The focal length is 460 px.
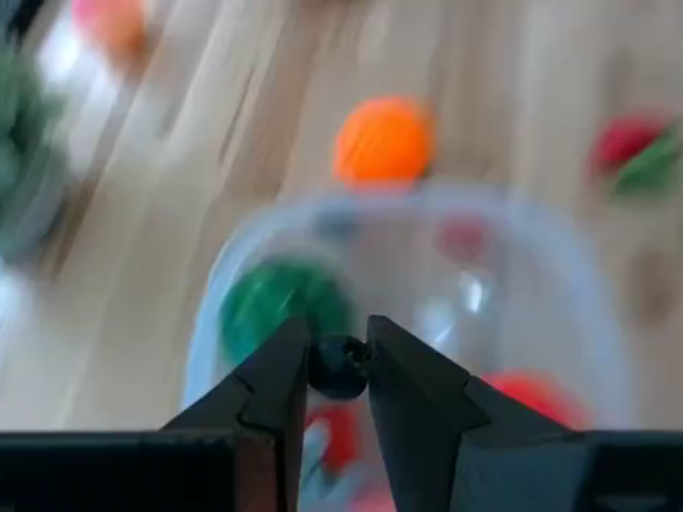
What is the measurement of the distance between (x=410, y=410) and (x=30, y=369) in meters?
0.275

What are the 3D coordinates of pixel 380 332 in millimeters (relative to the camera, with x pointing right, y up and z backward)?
(8, -16, -96)

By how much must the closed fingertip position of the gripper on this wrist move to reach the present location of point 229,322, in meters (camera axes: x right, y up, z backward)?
(-0.047, -0.007, -0.079)

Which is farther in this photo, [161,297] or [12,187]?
[161,297]

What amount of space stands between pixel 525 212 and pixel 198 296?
0.178 meters

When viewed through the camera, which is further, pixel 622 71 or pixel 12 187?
pixel 622 71

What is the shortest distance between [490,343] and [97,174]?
27.6 centimetres

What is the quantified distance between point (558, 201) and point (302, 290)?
0.152 metres

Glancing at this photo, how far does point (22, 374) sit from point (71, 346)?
0.036 metres

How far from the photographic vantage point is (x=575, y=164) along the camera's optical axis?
0.857 ft

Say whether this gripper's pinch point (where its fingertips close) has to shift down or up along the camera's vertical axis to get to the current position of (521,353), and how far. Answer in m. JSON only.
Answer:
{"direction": "down", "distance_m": 0.026}

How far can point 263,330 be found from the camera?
0.595 ft

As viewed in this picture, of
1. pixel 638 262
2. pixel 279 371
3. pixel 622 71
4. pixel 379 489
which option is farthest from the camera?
pixel 622 71

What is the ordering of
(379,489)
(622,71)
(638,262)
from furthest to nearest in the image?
(622,71)
(638,262)
(379,489)

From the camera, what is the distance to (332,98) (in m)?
0.306

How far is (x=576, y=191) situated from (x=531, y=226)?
0.058 meters

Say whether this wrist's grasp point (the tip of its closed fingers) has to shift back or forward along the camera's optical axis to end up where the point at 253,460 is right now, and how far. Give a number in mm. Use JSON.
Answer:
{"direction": "back", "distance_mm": 69}

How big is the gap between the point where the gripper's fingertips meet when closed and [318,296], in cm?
8.3

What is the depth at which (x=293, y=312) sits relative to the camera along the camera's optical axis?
0.184 m

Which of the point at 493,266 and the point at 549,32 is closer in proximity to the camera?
the point at 493,266

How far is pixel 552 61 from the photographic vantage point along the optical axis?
29.1 cm

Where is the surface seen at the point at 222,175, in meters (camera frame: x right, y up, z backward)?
(-0.077, 0.052, -0.294)

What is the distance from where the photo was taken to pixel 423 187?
0.886 feet

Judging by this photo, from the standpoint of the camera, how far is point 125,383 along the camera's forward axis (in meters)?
0.249

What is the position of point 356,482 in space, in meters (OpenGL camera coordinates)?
(0.006, -0.100, -0.202)

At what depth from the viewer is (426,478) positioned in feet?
0.227

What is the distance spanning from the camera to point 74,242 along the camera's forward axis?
29.0 cm
